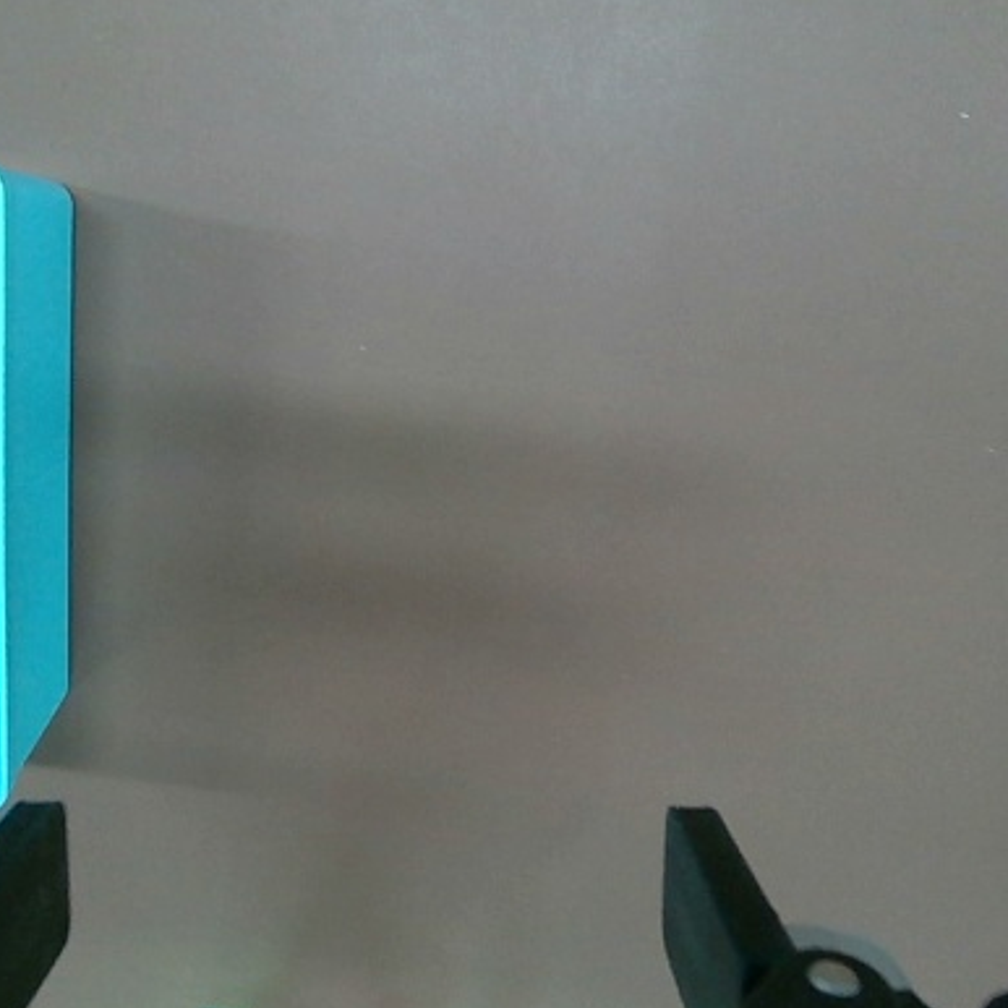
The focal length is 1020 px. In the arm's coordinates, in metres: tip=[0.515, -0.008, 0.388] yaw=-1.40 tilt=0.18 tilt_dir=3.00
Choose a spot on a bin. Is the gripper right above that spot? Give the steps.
Bin: at (37, 487)
Going straight down, the gripper lands at: (455, 369)
Error right in the image ≈ -0.214 m
Error up in the image ≈ -0.049 m
Image right, in the arm's axes = (cos(yaw), sin(yaw)) = (cos(-1.40), sin(-1.40)) = (0.170, -0.985)
Image up, in the arm's axes = (-sin(yaw), cos(yaw)) = (0.985, 0.170)
Move = error right × image right + error up × image up = -0.214 × (0.170, -0.985) + (-0.049) × (0.985, 0.170) = (-0.085, 0.202) m
Target = tip + move = (0.515, -0.008) + (-0.085, 0.202) = (0.430, 0.194) m
Length of the move = √((-0.085)² + 0.202²) = 0.219 m
Lined up (within 0.02 m)? 0.219 ≥ 0.02, so no
